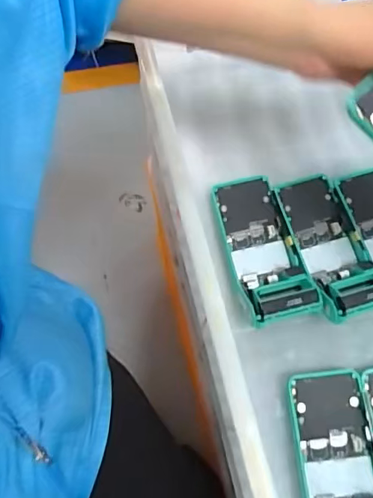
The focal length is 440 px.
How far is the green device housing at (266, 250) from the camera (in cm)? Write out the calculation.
Edge pixels: (237, 181), (288, 315)
Real size ~ 15.9 cm
Size in the image = sqrt((288 - 237)**2 + (315 - 181)**2) = 143 px
Depth = focal length * real size / size in the image = 440 * 15.9 / 143 = 48.9 cm
